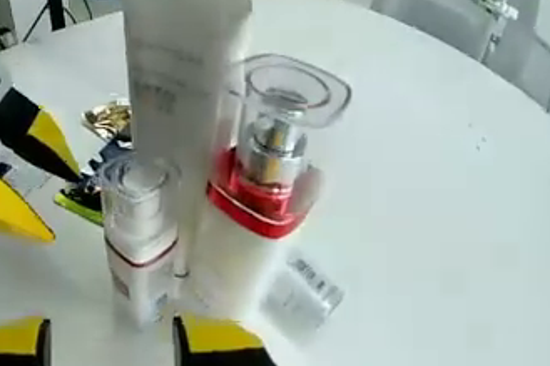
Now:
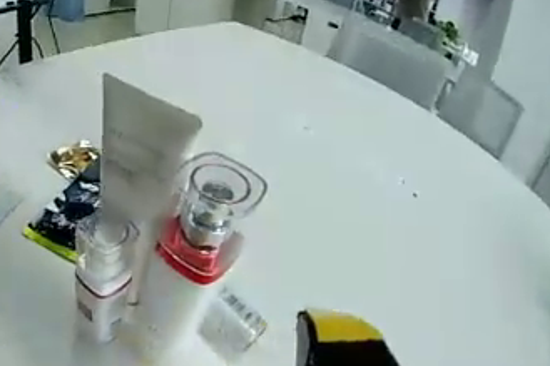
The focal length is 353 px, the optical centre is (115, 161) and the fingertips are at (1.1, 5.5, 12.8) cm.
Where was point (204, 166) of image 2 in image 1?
[262, 68]
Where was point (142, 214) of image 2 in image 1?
[184, 149]
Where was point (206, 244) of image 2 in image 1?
[274, 181]
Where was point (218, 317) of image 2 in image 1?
[285, 288]
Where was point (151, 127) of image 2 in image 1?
[185, 27]
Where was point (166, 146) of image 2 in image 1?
[206, 48]
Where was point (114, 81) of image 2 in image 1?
out of view
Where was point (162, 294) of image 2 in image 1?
[219, 257]
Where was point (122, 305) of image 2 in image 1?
[167, 275]
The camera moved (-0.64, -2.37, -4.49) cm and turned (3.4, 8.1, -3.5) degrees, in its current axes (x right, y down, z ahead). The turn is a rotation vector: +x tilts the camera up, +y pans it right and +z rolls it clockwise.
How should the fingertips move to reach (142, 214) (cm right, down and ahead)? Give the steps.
Same point in image 1: (184, 149)
Lens distortion: small
With the camera's turn undone = (184, 149) rotated by (-3.4, -8.1, 3.5) degrees = (133, 173)
Parallax in y = 173 - 214 = -41 px
Pixels from centre = 173 - 161 = 12 px
Depth = (focal length * move down - pixels from centre * move ahead) / parallax = (353 * (-2.37) - 12 * (-4.49)) / (-41) = (-836.61 - (-53.88)) / (-41) = -782.73 / (-41) = 19.1 cm
Right of the camera = (x - centre x) * depth / focal length = (142 - 115) * 19.1 / 353 = 1.5 cm
Down from the camera = (y - centre y) * depth / focal length = (214 - 161) * 19.1 / 353 = 2.9 cm
Offset = (right, down, depth) - fingertips = (1.5, 2.9, 19.1) - (1.1, 5.5, 12.8) = (0.4, -2.6, 6.3) cm
If I closed now, would that point be between the fingertips? no
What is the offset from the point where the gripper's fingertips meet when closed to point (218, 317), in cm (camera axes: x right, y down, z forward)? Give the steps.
Same point in image 1: (285, 288)
Lens distortion: too large to triangulate
Estimated depth ~ 24.5 cm
Right of the camera ~ 7.9 cm
Down from the camera ~ 12.1 cm
Offset = (right, down, depth) - fingertips = (7.9, 12.1, 24.5) - (1.1, 5.5, 12.8) = (6.8, 6.6, 11.7) cm
If I closed now, would that point be between the fingertips? no
